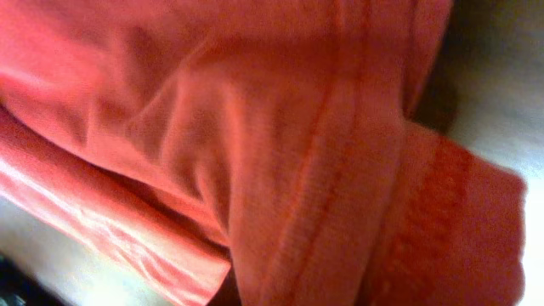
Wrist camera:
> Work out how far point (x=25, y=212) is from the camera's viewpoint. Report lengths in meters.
It's roughly 0.233 m from the lens.
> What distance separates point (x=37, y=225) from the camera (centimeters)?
The camera is 23.5 cm from point (x=37, y=225).
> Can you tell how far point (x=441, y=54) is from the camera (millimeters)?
Roughly 63 mm.
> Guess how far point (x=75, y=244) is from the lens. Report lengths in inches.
Its depth is about 8.3 in.
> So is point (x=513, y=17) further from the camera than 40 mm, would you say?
Yes.
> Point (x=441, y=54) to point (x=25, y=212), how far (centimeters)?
Somewhere around 31.0 cm.
